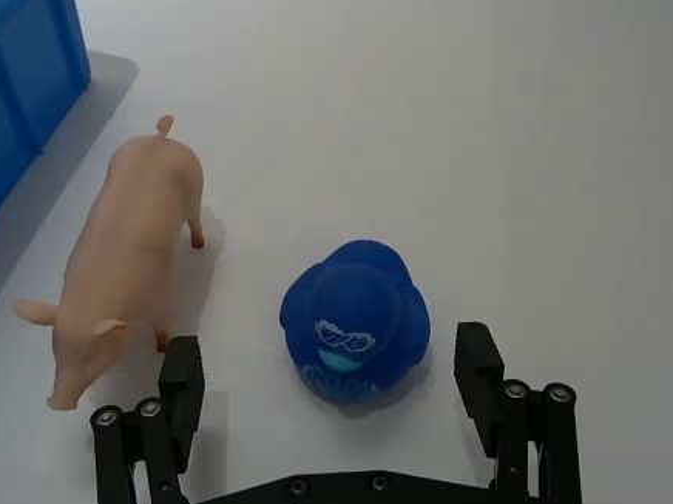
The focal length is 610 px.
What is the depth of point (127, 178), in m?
0.19
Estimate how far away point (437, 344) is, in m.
0.20
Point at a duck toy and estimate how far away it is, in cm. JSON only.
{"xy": [351, 325], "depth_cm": 16.4}
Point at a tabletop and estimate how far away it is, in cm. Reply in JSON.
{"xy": [559, 87], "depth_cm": 31.1}
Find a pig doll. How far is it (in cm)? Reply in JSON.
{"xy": [121, 262], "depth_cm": 16.8}
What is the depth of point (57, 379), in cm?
15.8
